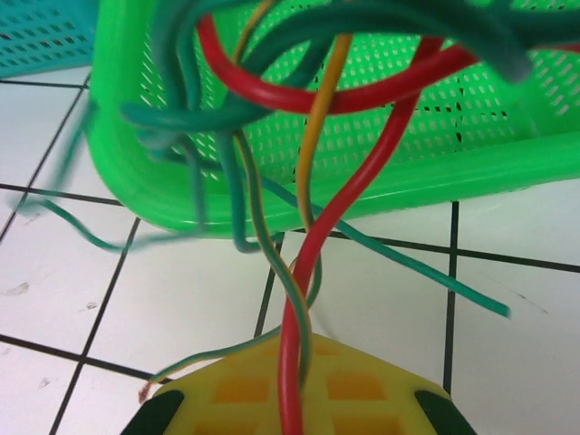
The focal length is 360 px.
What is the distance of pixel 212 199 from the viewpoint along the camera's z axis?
127mm

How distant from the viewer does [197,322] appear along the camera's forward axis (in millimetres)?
207

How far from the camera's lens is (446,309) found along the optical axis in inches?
7.46

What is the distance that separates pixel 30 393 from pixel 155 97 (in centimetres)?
18.3

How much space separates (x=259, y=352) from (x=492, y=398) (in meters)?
0.149

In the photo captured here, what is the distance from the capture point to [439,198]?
0.384 ft

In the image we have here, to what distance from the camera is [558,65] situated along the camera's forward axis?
0.211 meters

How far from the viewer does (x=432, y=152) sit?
22.3cm

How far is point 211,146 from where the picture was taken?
23.0cm

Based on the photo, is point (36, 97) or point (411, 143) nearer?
point (411, 143)

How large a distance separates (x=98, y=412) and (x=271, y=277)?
0.120 m

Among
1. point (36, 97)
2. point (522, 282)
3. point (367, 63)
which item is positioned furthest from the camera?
point (36, 97)

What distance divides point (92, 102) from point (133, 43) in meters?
0.038

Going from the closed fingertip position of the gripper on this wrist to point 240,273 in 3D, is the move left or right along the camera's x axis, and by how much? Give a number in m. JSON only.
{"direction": "left", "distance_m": 0.031}

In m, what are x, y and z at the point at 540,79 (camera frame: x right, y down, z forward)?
(0.156, -0.088, 0.220)

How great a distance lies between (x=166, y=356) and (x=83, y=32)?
24.5cm

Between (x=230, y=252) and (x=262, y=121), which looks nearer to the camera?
(x=230, y=252)

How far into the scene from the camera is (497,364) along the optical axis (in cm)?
17.6

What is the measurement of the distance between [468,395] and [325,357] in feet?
0.447

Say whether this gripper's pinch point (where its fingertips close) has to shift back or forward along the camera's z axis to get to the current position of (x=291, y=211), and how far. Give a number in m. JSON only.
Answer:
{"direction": "forward", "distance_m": 0.026}

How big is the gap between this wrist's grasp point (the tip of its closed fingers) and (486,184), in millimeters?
79

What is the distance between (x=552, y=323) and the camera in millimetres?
179

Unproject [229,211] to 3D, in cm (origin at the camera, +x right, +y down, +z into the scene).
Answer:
(-2.0, -0.3, 12.2)

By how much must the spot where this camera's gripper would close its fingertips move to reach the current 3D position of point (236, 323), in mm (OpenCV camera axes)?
(-33, 24, 110)

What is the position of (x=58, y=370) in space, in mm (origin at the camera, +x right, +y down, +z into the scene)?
(-135, 87, 207)

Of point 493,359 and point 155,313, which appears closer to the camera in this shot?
point 493,359

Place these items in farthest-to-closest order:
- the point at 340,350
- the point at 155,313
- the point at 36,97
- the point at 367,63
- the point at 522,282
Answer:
the point at 36,97
the point at 367,63
the point at 155,313
the point at 522,282
the point at 340,350
